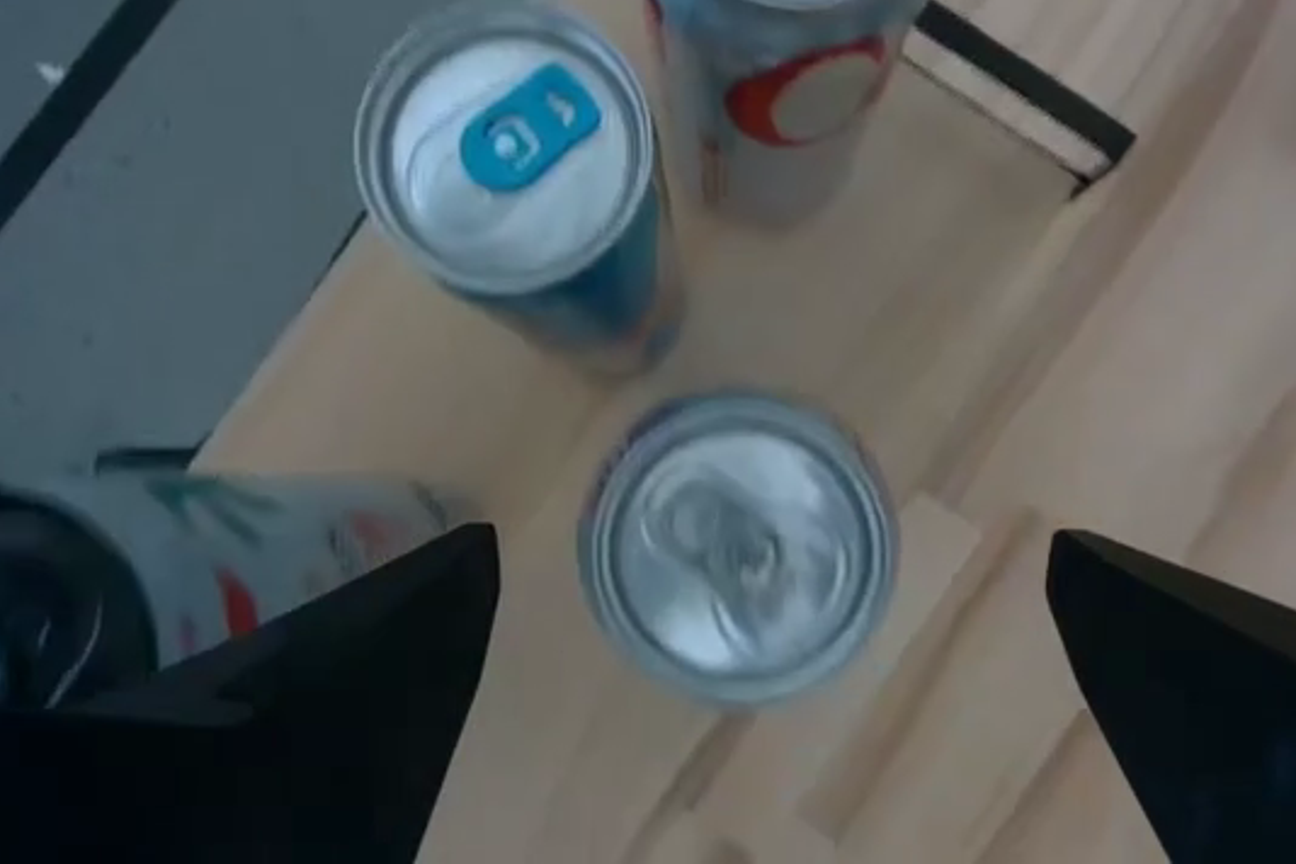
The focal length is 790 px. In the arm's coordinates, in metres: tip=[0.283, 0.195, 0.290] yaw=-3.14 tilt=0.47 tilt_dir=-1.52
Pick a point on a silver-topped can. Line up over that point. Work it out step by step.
Silver-topped can: pixel (736, 542)
Going straight down, the gripper lands at: (784, 562)
Offset right in the image ≈ -0.009 m
Offset up in the image ≈ 0.004 m
Image right, in the arm's axes = (cos(yaw), sin(yaw)) = (cos(-3.14), sin(-3.14)) = (-1.000, -0.002)
Image up, in the arm's axes = (-sin(yaw), cos(yaw)) = (0.002, -1.000)
Move = offset right · image right + offset up · image up = -0.009 · (-1.000, -0.002) + 0.004 · (0.002, -1.000) = (0.009, -0.004) m
Target = tip + move = (0.283, 0.195) + (0.009, -0.004) = (0.292, 0.191) m
Distance to move = √(0.009² + (-0.004)²) = 0.010 m
Lined up before the move (within 0.02 m)? 0.010 < 0.02, so yes
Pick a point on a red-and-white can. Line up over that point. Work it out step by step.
Red-and-white can: pixel (780, 88)
Going straight down, the gripper lands at: (784, 562)
Offset right in the image ≈ 0.001 m
Offset up in the image ≈ 0.100 m
Image right, in the arm's axes = (cos(yaw), sin(yaw)) = (cos(-3.14), sin(-3.14)) = (-1.000, -0.002)
Image up, in the arm's axes = (-sin(yaw), cos(yaw)) = (0.002, -1.000)
Move = offset right · image right + offset up · image up = 0.001 · (-1.000, -0.002) + 0.100 · (0.002, -1.000) = (-0.001, -0.100) m
Target = tip + move = (0.283, 0.195) + (-0.001, -0.100) = (0.282, 0.095) m
Distance to move = √((-0.001)² + (-0.100)²) = 0.100 m
Lined up before the move (within 0.02 m)? 0.100 ≥ 0.02, so no
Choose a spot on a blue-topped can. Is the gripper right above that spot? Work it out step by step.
Blue-topped can: pixel (506, 146)
Going straight down, the gripper lands at: (784, 562)
Offset right in the image ≈ -0.048 m
Offset up in the image ≈ 0.071 m
Image right, in the arm's axes = (cos(yaw), sin(yaw)) = (cos(-3.14), sin(-3.14)) = (-1.000, -0.002)
Image up, in the arm's axes = (-sin(yaw), cos(yaw)) = (0.002, -1.000)
Move = offset right · image right + offset up · image up = -0.048 · (-1.000, -0.002) + 0.071 · (0.002, -1.000) = (0.048, -0.071) m
Target = tip + move = (0.283, 0.195) + (0.048, -0.071) = (0.331, 0.124) m
Distance to move = √(0.048² + (-0.071)²) = 0.086 m
Lined up (within 0.02 m)? 0.086 ≥ 0.02, so no
